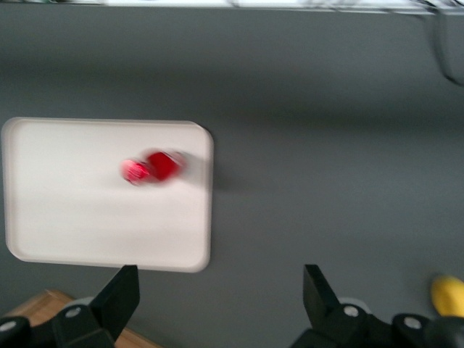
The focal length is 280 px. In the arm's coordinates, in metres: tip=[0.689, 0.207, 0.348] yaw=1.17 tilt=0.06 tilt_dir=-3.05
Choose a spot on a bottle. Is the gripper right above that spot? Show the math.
Bottle: pixel (154, 169)
Spot straight below the gripper: (236, 189)
Gap right in the image ≈ -0.127 m
Gap up in the image ≈ 0.042 m
Image right, in the arm's axes = (cos(yaw), sin(yaw)) = (cos(1.17), sin(1.17)) = (0.390, 0.921)
Image up, in the arm's axes = (-sin(yaw), cos(yaw)) = (-0.921, 0.390)
Move = gap right * image right + gap up * image up = -0.127 * (0.390, 0.921) + 0.042 * (-0.921, 0.390) = (-0.088, -0.101) m
Target = tip + move = (0.689, 0.207) + (-0.088, -0.101) = (0.601, 0.106) m
Distance to move = sqrt((-0.088)^2 + (-0.101)^2) = 0.134 m
Lined up (within 0.02 m)? 0.134 >= 0.02, so no
